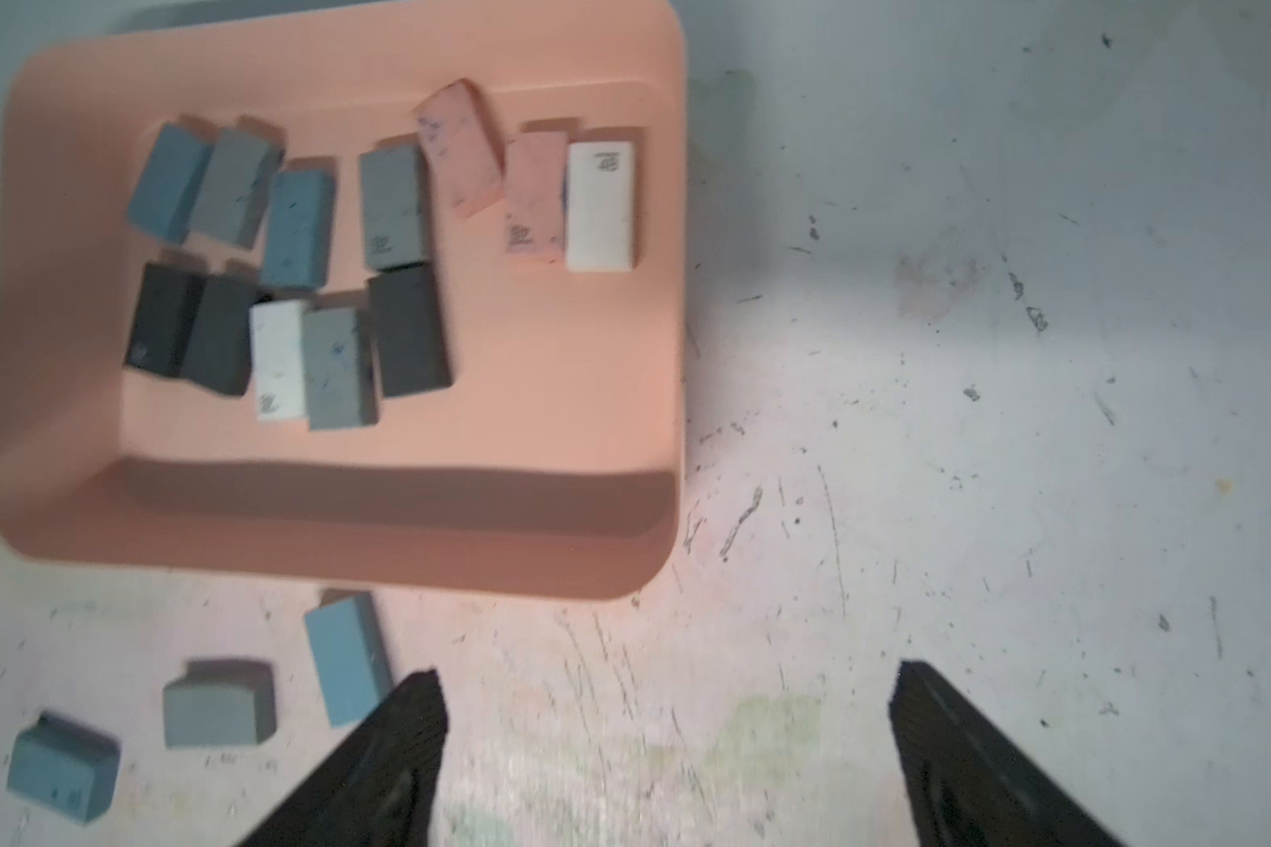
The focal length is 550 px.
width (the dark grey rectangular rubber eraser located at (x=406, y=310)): 27 mm
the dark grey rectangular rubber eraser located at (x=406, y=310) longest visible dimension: 47 mm
